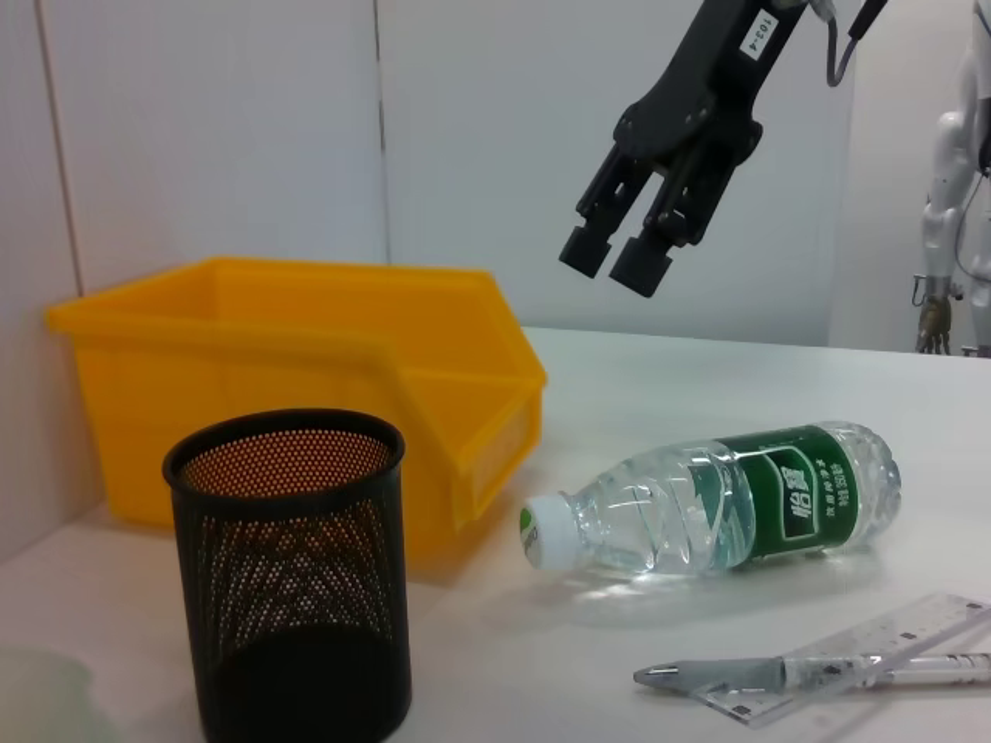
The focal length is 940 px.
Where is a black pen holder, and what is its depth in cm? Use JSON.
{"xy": [296, 575], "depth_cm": 31.3}
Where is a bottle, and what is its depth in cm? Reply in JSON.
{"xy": [728, 502], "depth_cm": 42.5}
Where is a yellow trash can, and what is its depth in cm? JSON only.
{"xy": [312, 356], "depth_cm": 42.7}
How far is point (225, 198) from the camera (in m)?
0.631
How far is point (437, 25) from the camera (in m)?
0.817
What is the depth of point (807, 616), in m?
0.412
